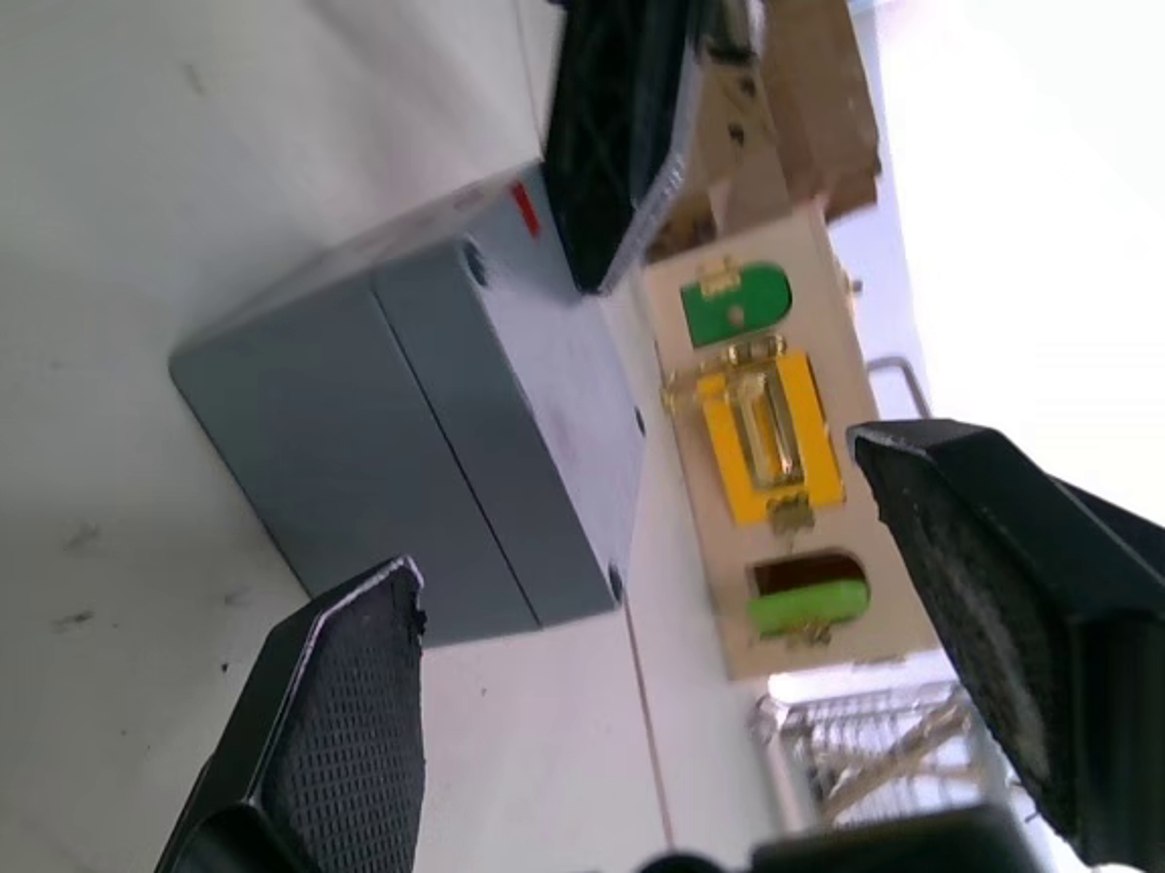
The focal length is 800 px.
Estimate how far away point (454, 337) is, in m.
0.11
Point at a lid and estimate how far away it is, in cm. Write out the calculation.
Pixel: (627, 96)
Edges: (548, 131), (686, 151)
Apparent span = √((686 - 548)² + (151 - 131)²) = 139 px
Actual span ≈ 2.8 cm
Distance = focal length × actual span / apparent span = 800 × 2.8 / 139 = 16.1 cm
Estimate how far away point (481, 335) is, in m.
0.11
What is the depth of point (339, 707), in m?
0.08
